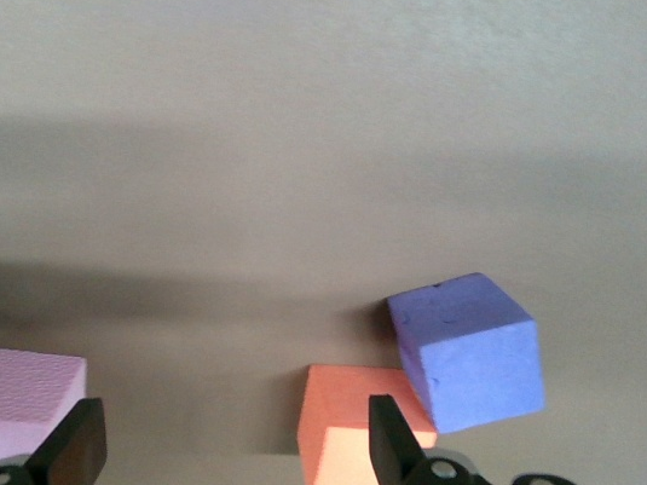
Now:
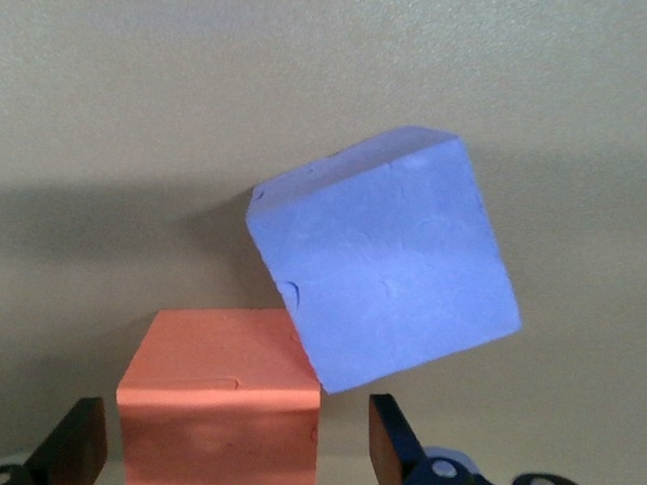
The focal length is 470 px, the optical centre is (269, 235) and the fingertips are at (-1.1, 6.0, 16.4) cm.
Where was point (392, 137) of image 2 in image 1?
[481, 289]
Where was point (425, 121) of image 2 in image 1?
[491, 269]
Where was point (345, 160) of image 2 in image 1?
[456, 301]
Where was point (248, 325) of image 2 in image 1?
[372, 381]
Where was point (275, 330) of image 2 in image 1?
[390, 386]
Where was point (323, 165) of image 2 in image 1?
[440, 299]
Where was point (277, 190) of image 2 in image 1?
[419, 318]
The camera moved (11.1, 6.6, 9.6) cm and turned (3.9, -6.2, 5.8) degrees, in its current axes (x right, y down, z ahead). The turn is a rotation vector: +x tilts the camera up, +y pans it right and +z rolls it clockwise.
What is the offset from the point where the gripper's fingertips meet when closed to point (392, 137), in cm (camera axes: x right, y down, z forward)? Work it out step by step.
In image 1: (481, 289)
Lens distortion: small
With the camera's turn undone = (481, 289) rotated by (-3.9, 6.2, -5.8) degrees = (554, 300)
Parallax in y = 300 - 137 = 163 px
Pixels from centre = 300 - 235 = 65 px
Depth = (focal length * move down - pixels from centre * move ahead) / parallax = (470 * 6.6 - 65 * 9.6) / 163 = (3102 - 624) / 163 = 2478 / 163 = 15.2 cm
Right of the camera = (x - centre x) * depth / focal length = (392 - 269) * 15.2 / 470 = 4.0 cm
Down from the camera = (y - centre y) * depth / focal length = (137 - 235) * 15.2 / 470 = -3.2 cm
Offset = (right, down, depth) - fingertips = (4.0, -3.2, 15.2) - (-1.1, 6.0, 16.4) = (5.1, -9.2, -1.2) cm
If I closed now, would that point be between the fingertips? no
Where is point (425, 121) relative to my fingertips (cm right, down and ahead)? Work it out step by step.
In image 1: (491, 269)
Lens distortion: small
With the camera's turn undone = (491, 269) rotated by (-3.9, 6.2, -5.8) degrees = (563, 278)
Parallax in y = 278 - 121 = 157 px
Pixels from centre = 278 - 235 = 43 px
Depth = (focal length * move down - pixels from centre * move ahead) / parallax = (470 * 6.6 - 43 * 9.6) / 157 = (3102 - 412.8) / 157 = 2689.2 / 157 = 17.1 cm
Right of the camera = (x - centre x) * depth / focal length = (425 - 269) * 17.1 / 470 = 5.7 cm
Down from the camera = (y - centre y) * depth / focal length = (121 - 235) * 17.1 / 470 = -4.1 cm
Offset = (right, down, depth) - fingertips = (5.7, -4.1, 17.1) - (-1.1, 6.0, 16.4) = (6.8, -10.1, 0.7) cm
If I closed now, would that point be between the fingertips? no
